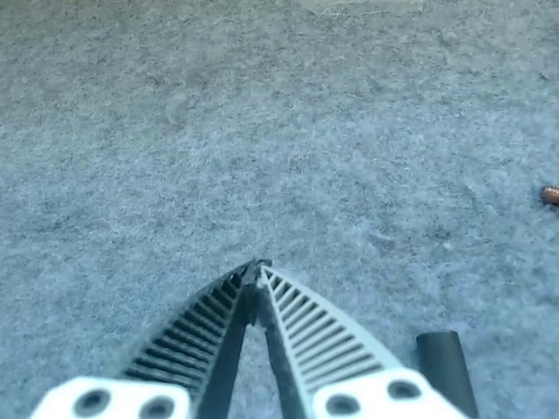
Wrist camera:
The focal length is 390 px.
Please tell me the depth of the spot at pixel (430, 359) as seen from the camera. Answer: Seen from the camera, the spot at pixel (430, 359) lies at a depth of 169 millimetres.
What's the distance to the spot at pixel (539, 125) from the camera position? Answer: The range from the camera to the spot at pixel (539, 125) is 229 millimetres.
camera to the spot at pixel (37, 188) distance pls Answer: From the viewpoint of this photo, the spot at pixel (37, 188) is 248 millimetres away.
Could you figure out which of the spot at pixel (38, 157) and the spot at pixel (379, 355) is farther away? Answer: In terms of distance to the camera, between the spot at pixel (38, 157) and the spot at pixel (379, 355) the larger belongs to the spot at pixel (38, 157).
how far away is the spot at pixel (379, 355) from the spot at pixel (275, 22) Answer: Straight-line distance, the spot at pixel (275, 22) to the spot at pixel (379, 355): 271 millimetres.
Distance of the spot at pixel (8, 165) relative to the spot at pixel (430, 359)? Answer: Straight-line distance, the spot at pixel (430, 359) to the spot at pixel (8, 165): 276 millimetres.
